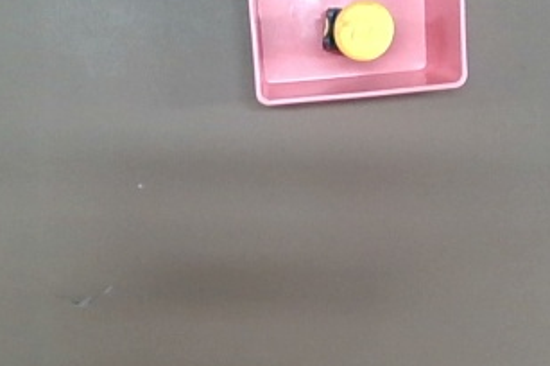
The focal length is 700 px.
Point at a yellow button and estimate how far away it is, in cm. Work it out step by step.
Position in the image: (362, 29)
Edges: (363, 0), (363, 60)
Span in the image = 60 - 0 = 60 px
Actual span ≈ 3.7 cm
Depth = focal length * actual span / span in the image = 700 * 3.7 / 60 = 43.2 cm
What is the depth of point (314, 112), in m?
0.54
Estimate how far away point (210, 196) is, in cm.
55.6
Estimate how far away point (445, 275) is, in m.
0.57
